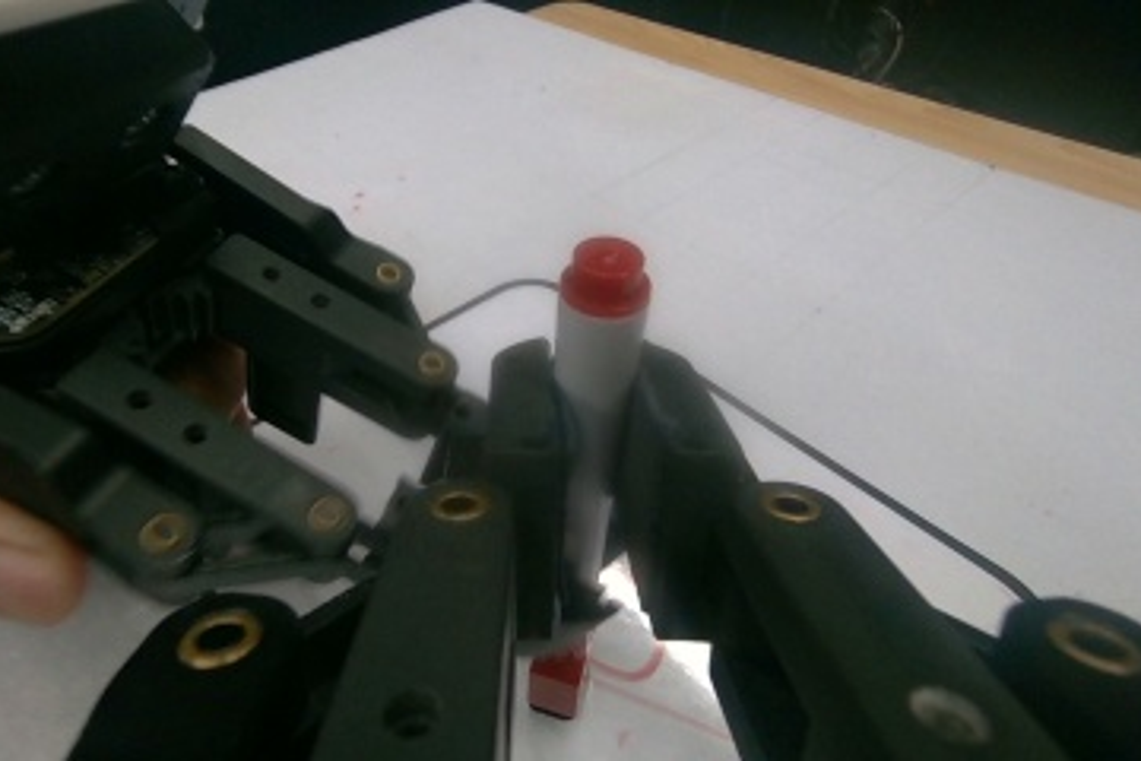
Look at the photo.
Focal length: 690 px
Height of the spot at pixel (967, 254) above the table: 0.000 metres
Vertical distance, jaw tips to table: 0.083 metres
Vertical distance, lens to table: 0.167 metres
